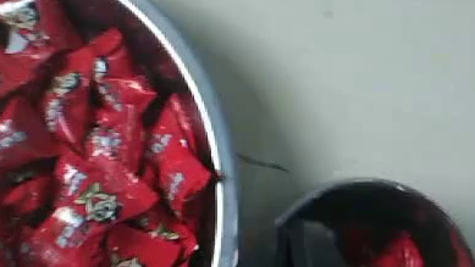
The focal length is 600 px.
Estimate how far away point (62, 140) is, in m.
0.239
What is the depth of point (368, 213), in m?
0.193
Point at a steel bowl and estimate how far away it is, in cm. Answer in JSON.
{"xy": [100, 0], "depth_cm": 24.2}
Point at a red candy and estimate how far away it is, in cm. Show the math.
Pixel: (23, 4)
Edges: (8, 31), (60, 5)
Span in pixels = √((60 − 8)² + (31 − 5)²) = 58 px
Real span ≈ 2.4 cm
Distance = focal length × real span ÷ span in pixels = 600 × 2.4 ÷ 58 = 24.8 cm
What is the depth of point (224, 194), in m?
0.214
